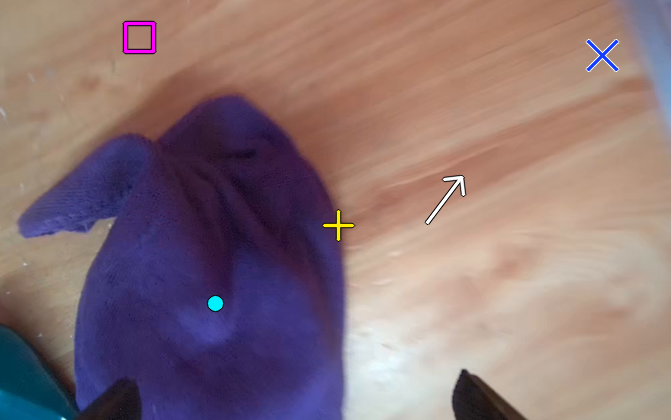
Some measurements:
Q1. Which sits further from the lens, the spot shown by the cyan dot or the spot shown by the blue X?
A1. The more distant is the spot shown by the blue X.

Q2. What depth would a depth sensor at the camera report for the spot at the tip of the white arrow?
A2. Maybe 17.5 centimeters.

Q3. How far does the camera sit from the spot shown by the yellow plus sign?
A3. 16.7 centimeters.

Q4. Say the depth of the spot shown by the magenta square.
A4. 15.6 centimeters from the camera.

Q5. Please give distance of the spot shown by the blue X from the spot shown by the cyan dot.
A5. Approximately 21.8 centimeters.

